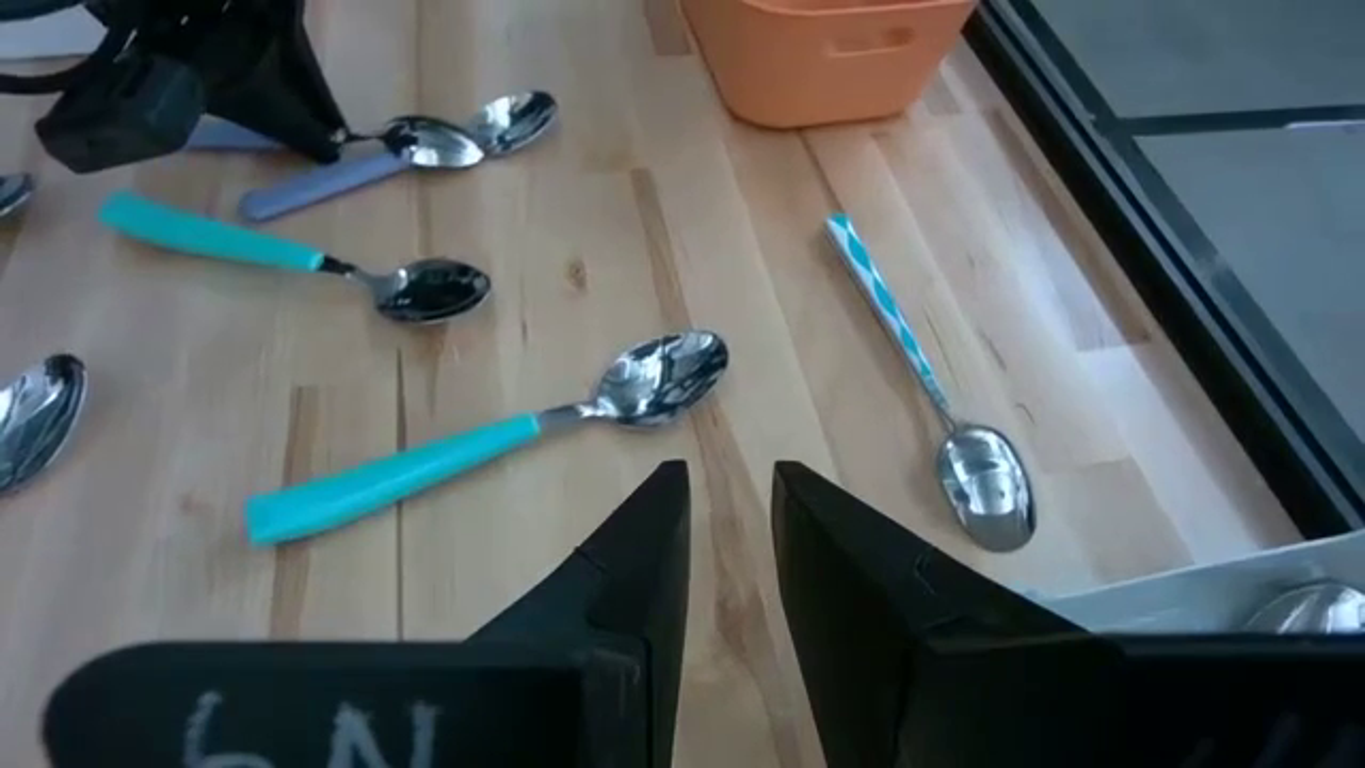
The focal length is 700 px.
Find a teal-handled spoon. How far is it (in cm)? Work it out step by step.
Pixel: (434, 289)
Edge pixels: (102, 223), (478, 302)
Size in pixels = √((478 − 102)² + (302 − 223)²) = 384 px
Real size ≈ 18.3 cm
Depth = focal length × real size / size in pixels = 700 × 18.3 / 384 = 33.4 cm
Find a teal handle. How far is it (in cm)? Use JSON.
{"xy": [291, 513], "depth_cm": 25.0}
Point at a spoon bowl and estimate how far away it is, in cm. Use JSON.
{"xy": [45, 395], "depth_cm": 26.7}
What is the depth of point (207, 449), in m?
0.276
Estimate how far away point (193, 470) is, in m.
0.272
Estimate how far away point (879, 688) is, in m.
0.068
